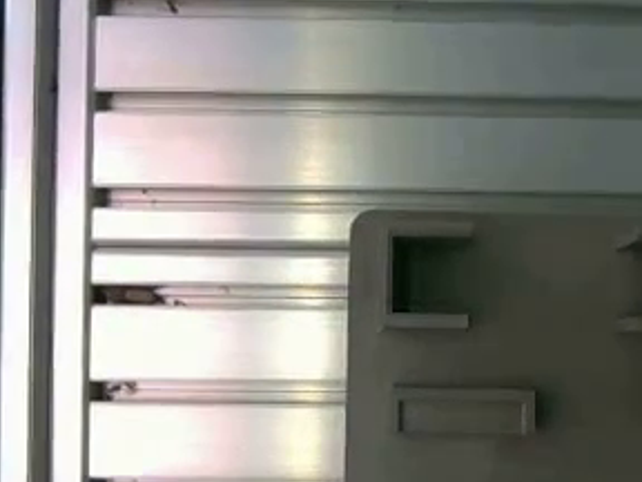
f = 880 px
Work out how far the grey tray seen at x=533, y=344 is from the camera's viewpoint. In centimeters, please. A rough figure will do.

35 cm.

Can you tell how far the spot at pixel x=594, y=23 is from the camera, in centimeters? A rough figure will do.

36 cm.

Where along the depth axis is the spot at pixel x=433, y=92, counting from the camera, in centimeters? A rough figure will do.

37 cm.

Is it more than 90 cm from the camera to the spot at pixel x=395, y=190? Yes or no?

No.

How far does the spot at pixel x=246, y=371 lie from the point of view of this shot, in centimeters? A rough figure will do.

37 cm.

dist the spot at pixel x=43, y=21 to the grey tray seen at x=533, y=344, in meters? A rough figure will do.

0.24 m.

